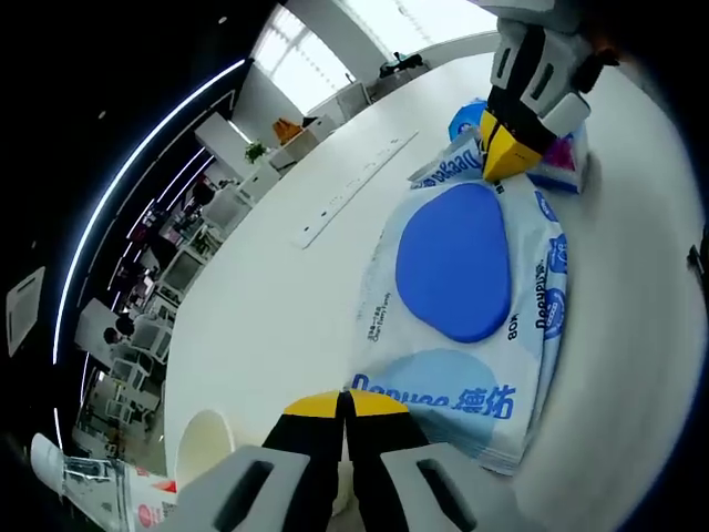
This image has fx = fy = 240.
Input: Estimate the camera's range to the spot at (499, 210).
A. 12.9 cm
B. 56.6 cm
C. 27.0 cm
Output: A
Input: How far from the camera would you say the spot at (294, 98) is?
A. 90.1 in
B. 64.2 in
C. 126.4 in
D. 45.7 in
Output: C
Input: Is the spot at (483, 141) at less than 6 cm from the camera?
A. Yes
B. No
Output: B
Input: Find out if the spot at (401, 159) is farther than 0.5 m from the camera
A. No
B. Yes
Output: A
